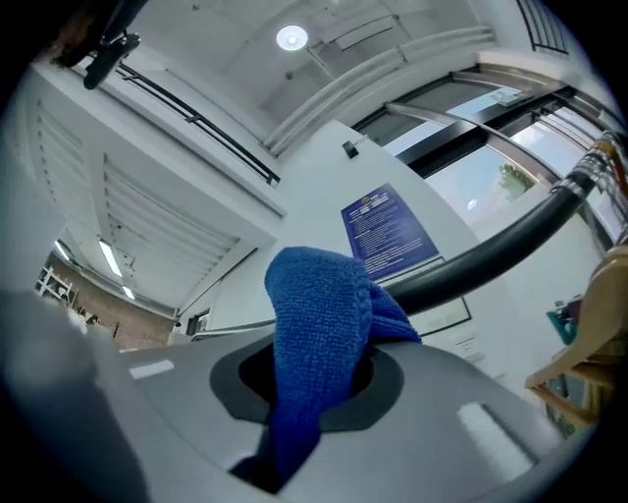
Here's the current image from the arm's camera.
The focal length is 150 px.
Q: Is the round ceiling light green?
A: No, the round ceiling light is white.
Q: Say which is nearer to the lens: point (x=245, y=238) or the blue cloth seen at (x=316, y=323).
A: blue cloth seen at (x=316, y=323)
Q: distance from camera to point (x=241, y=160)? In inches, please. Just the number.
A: 63.7
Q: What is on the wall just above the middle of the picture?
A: A sign with white text
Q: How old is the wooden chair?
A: Can't tell from the photo
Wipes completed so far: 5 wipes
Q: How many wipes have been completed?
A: 5 wipes have been completed so far.
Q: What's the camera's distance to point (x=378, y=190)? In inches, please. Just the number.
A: 27.3
